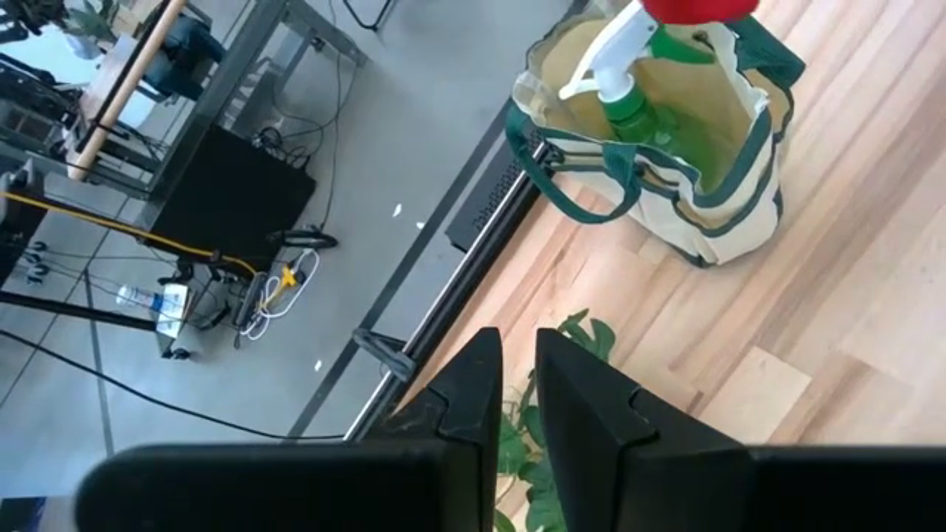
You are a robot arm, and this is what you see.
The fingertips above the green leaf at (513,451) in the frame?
Yes.
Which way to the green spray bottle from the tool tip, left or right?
Right.
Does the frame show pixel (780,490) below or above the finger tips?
Below.
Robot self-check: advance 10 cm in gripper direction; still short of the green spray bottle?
Yes.
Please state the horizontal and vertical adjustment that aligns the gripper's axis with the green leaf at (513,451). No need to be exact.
1 cm right; 17 cm down.
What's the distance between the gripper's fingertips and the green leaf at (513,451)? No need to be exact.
24 cm.
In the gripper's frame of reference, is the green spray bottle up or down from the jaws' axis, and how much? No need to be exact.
9 cm up.
